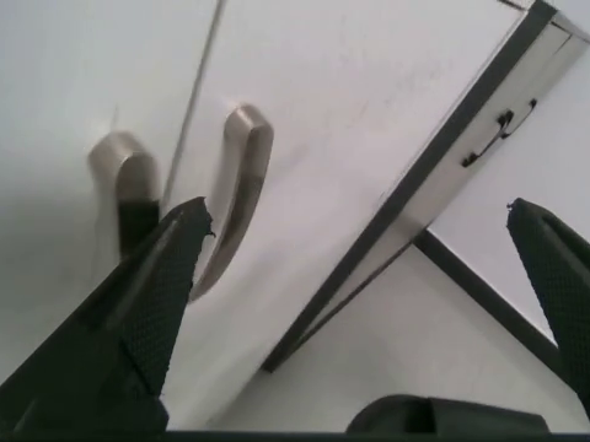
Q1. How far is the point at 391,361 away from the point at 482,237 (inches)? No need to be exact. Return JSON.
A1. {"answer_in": 22}

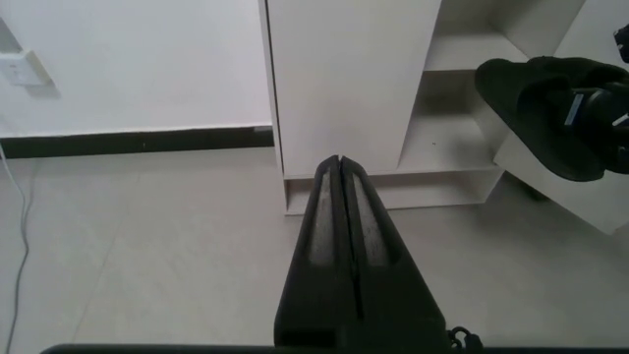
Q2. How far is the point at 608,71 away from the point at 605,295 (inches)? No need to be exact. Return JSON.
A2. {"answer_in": 20}

